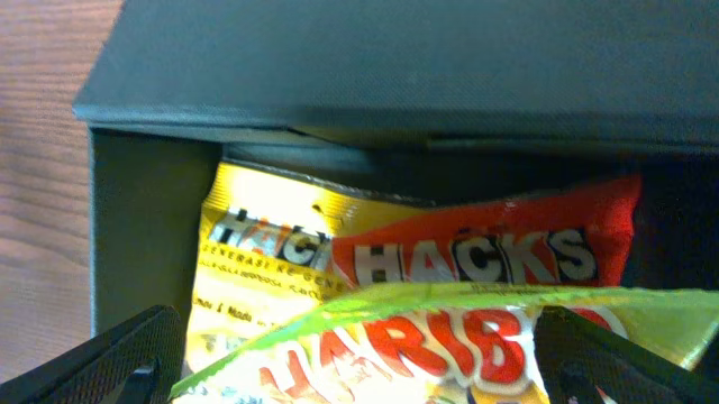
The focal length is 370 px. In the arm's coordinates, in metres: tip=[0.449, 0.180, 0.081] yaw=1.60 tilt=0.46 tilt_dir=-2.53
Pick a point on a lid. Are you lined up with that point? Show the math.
Lid: at (553, 71)
Spot straight below the gripper: (387, 287)
Gap right in the picture ≈ 0.047 m
Gap up in the picture ≈ 0.068 m
Picture right, in the arm's axes = (cos(yaw), sin(yaw)) = (cos(1.60), sin(1.60)) = (-0.029, 1.000)
Picture up, in the arm's axes = (-sin(yaw), cos(yaw)) = (-1.000, -0.029)
Move = gap right · picture right + gap up · picture up = 0.047 · (-0.029, 1.000) + 0.068 · (-1.000, -0.029) = (-0.069, 0.045) m
New position = tip + move = (0.449, 0.180) + (-0.069, 0.045) = (0.380, 0.225) m
Distance to move = √((-0.069)² + 0.045²) = 0.082 m
Lined up (within 0.02 m)? 0.082 ≥ 0.02, so no
